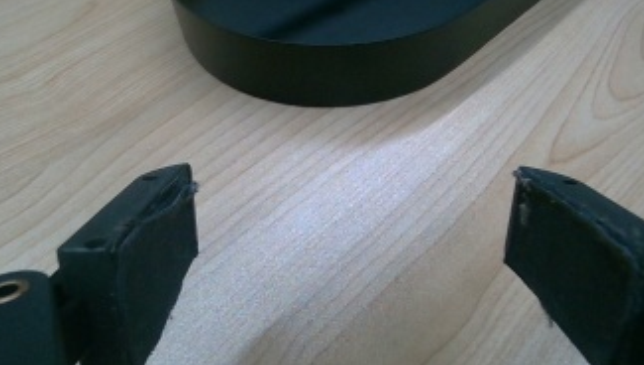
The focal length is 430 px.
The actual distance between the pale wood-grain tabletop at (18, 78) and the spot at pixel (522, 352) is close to 22.3 cm.
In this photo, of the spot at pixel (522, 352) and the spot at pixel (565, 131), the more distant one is the spot at pixel (565, 131).
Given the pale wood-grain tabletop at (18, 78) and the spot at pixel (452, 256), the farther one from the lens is the pale wood-grain tabletop at (18, 78).
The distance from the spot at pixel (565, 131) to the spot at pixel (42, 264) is 19.0 cm.
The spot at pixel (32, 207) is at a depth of 15.0 cm.
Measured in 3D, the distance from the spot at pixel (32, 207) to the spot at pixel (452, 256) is 14.5 cm.
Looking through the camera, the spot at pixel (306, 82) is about 16.2 cm away.
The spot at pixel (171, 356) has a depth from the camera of 12.2 cm.
